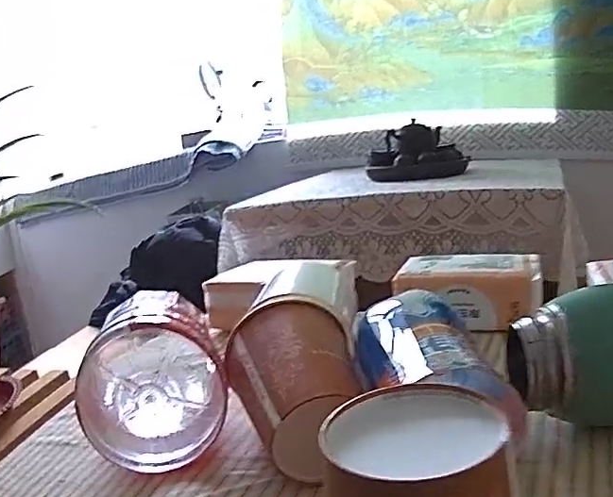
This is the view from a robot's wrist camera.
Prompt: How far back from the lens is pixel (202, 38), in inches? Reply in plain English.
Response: The depth of pixel (202, 38) is 99.9 in.

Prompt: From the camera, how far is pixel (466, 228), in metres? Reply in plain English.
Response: Relative to the camera, pixel (466, 228) sits at a depth of 1.066 m.

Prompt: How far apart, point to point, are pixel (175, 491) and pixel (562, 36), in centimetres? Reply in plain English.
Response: Pixel (562, 36) lies at a distance from pixel (175, 491) of about 166.6 cm.

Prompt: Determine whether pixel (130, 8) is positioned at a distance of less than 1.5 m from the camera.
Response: nope

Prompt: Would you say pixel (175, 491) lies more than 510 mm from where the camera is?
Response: nope

